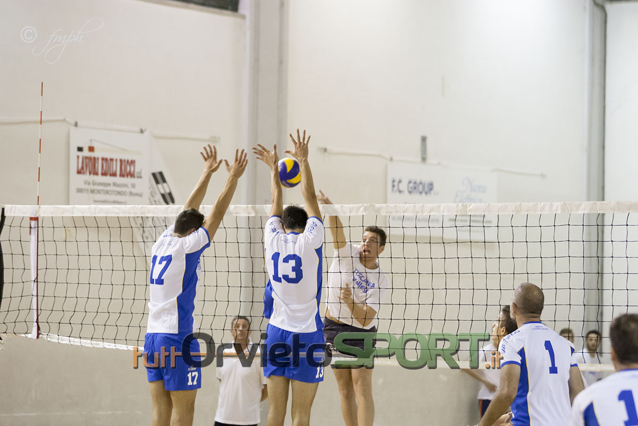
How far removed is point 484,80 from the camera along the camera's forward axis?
22.0m

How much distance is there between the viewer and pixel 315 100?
18.8 m

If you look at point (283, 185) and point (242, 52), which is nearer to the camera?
point (283, 185)

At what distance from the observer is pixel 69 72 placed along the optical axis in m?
16.4

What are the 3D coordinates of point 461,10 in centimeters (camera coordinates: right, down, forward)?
(236, -335, 2177)

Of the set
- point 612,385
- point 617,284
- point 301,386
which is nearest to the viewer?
point 612,385

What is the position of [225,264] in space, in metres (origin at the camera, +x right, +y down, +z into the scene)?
(-1.28, 0.71, 17.91)

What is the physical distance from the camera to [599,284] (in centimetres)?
2328

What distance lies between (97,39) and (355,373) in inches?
251

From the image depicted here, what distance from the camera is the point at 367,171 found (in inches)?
775

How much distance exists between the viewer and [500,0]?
22734 mm

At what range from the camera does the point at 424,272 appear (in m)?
20.1

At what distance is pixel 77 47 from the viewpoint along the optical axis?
16484 mm

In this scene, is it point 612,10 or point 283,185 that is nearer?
point 283,185

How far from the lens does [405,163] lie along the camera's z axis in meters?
20.3

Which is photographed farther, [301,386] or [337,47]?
[337,47]

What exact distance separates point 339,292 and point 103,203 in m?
4.64

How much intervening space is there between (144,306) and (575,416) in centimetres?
1168

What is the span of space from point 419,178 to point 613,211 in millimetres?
9297

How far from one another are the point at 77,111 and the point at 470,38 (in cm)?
795

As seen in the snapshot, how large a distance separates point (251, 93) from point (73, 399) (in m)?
4.83

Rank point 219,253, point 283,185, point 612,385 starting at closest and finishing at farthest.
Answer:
1. point 612,385
2. point 283,185
3. point 219,253

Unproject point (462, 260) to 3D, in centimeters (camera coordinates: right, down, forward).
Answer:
(227, 75, 2073)
